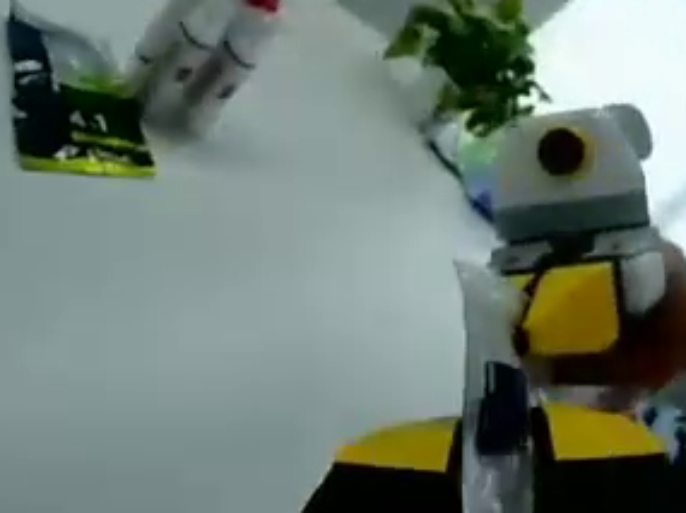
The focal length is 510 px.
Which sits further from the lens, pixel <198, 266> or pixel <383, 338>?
pixel <383, 338>
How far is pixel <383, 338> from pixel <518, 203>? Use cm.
roughly 23.6 cm
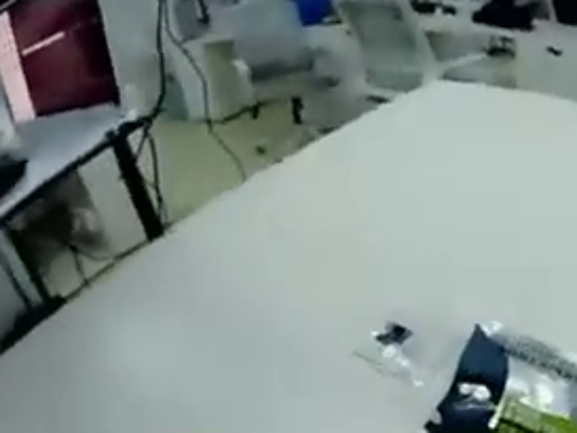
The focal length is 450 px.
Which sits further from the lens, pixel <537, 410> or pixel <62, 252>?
pixel <62, 252>
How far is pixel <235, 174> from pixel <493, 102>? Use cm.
roughly 187.8 cm
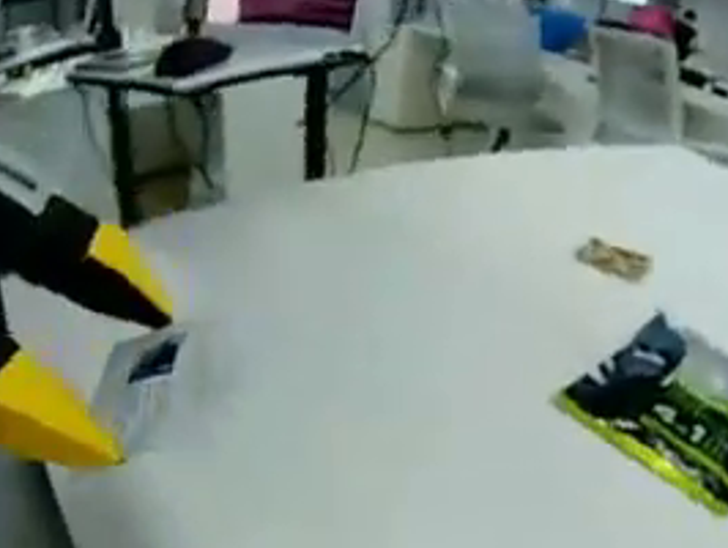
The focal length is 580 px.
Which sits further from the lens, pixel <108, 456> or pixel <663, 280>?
pixel <663, 280>
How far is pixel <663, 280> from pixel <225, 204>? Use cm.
roughly 41.0 cm
